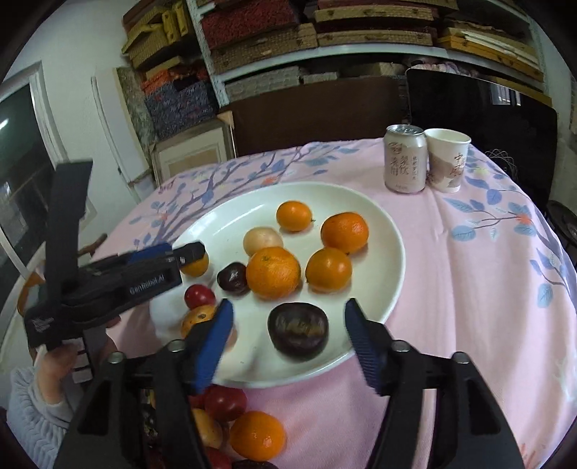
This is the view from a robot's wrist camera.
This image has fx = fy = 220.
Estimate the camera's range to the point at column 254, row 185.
Approximately 0.393 m.
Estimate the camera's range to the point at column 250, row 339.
Approximately 0.173 m.
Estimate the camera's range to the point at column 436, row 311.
Approximately 0.153 m.
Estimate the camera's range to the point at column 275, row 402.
Approximately 0.135 m.
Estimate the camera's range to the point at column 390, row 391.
Approximately 0.060 m.
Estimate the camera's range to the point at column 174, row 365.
Approximately 0.062 m.
